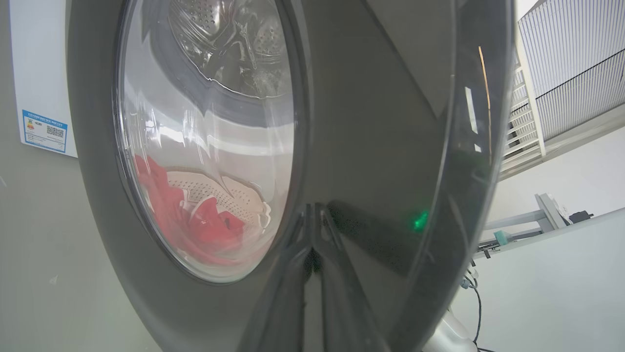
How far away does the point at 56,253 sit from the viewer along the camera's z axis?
463mm

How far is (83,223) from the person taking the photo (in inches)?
20.70

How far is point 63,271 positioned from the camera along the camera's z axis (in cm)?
45.8

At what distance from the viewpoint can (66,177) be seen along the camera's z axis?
53.9 centimetres

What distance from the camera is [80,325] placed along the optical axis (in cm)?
43.5

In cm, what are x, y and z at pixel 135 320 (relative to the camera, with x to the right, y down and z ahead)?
(-39.7, 30.4, 50.7)

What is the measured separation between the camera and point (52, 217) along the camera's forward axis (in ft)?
1.592

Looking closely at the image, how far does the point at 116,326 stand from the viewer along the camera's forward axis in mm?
477

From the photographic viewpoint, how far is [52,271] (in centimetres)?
44.5

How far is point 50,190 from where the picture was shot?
50.5 centimetres
